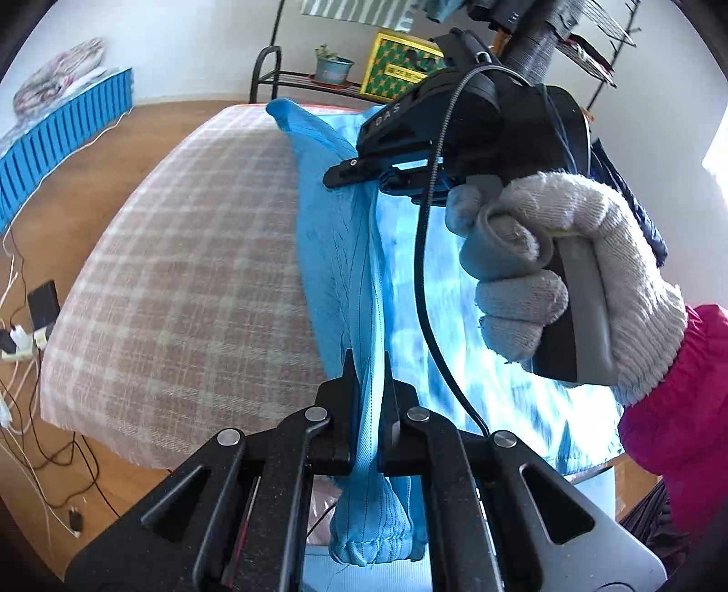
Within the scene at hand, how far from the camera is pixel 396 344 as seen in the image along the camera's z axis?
8.23 inches

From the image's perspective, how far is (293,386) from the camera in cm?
18.0

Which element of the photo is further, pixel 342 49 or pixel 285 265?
pixel 342 49

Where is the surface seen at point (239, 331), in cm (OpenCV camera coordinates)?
(-9.4, 3.1, 19.6)

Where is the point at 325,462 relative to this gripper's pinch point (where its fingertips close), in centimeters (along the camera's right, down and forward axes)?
(-1.0, 1.1, -6.6)

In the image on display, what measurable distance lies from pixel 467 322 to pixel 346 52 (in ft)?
3.803

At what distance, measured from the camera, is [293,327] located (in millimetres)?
206

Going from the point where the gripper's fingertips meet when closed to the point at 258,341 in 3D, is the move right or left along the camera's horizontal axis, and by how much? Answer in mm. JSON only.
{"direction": "left", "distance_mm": 78}

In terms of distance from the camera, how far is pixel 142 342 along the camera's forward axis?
170mm

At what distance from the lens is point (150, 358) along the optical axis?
6.53 inches

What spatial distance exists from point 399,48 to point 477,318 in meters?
0.965

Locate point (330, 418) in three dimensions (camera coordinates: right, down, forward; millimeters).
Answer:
(-10, 38, 77)

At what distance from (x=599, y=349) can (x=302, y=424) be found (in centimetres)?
12.9

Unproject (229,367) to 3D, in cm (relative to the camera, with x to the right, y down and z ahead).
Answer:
(-9.6, 5.5, 17.8)

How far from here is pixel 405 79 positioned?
2.581 ft

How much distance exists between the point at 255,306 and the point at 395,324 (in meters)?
0.111

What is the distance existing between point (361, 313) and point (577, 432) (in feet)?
0.817

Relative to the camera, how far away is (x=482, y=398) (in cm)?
19.5

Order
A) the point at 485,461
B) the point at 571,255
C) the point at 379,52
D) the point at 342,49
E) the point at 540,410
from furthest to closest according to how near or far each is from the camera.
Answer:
1. the point at 342,49
2. the point at 379,52
3. the point at 540,410
4. the point at 571,255
5. the point at 485,461

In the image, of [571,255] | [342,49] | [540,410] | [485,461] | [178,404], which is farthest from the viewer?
[342,49]

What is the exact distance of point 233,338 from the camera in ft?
0.630

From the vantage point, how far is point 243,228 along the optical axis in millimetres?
256

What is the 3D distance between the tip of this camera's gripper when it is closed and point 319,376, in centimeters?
7.0

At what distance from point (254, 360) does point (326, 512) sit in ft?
0.383

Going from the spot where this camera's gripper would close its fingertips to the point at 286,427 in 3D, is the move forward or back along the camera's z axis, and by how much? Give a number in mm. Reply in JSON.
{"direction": "back", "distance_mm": 60}

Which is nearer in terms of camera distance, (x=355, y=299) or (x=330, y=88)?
(x=355, y=299)
